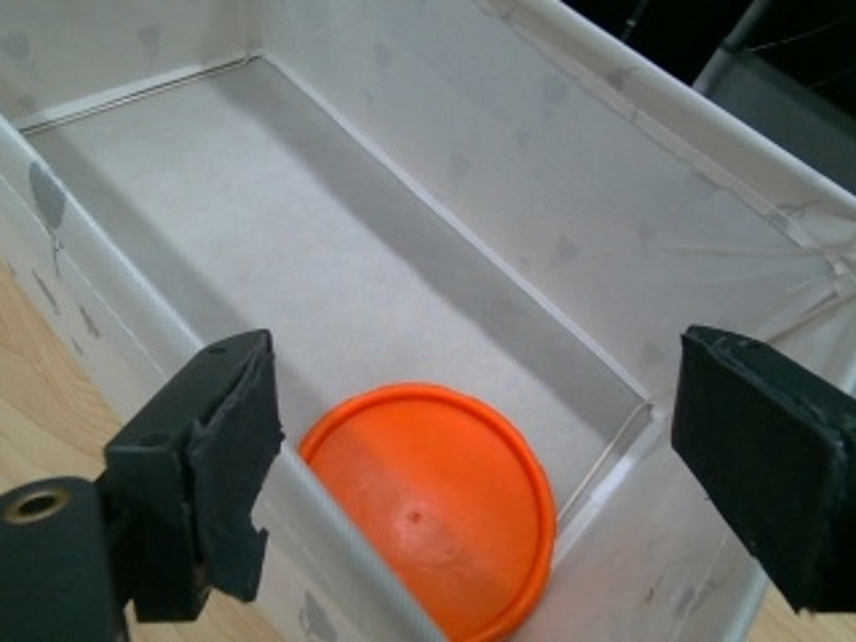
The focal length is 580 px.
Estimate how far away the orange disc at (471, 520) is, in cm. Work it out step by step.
Physical size ≈ 14.6 cm
Edge pixels: (367, 394), (537, 601)
Size in the image = √((537 - 367)² + (601 - 394)²) = 268 px
Depth = focal length × physical size / size in the image = 580 × 14.6 / 268 = 31.6 cm
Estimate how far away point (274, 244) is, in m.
0.410
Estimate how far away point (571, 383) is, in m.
0.401
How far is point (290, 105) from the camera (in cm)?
48.7
